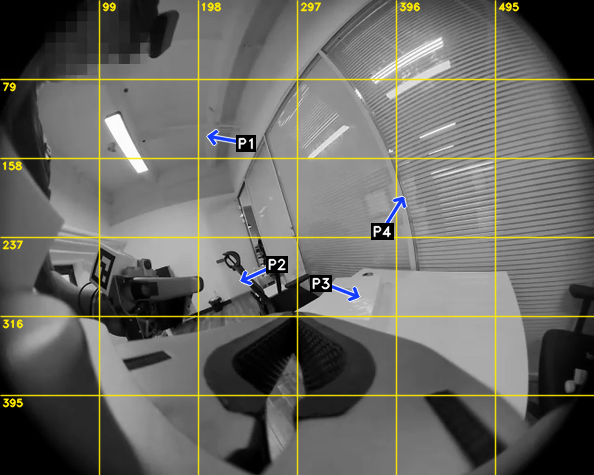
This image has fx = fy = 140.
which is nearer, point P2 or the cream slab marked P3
the cream slab marked P3
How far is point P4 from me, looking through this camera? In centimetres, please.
roughly 57.1 cm
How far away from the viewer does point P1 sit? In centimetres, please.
roughly 205.3 cm
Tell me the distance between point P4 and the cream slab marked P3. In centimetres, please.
roughly 50.8 cm
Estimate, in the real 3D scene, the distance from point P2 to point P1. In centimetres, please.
roughly 307.4 cm
